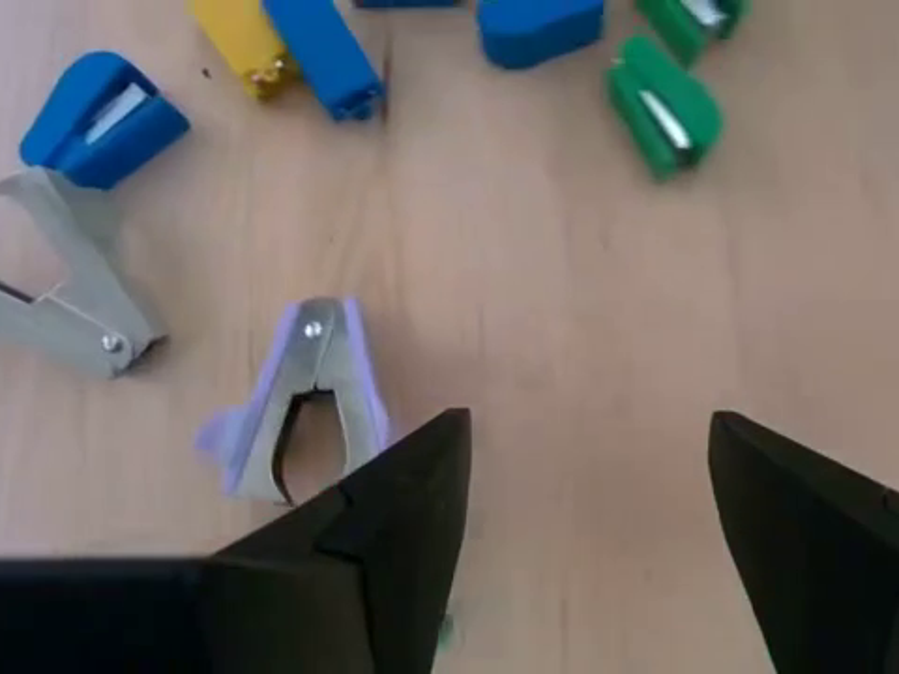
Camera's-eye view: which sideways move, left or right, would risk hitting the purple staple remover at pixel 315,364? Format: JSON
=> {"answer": "left"}
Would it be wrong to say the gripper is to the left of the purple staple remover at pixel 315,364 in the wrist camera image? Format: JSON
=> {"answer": "yes"}
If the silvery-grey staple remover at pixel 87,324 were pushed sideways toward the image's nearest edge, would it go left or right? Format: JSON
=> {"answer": "left"}
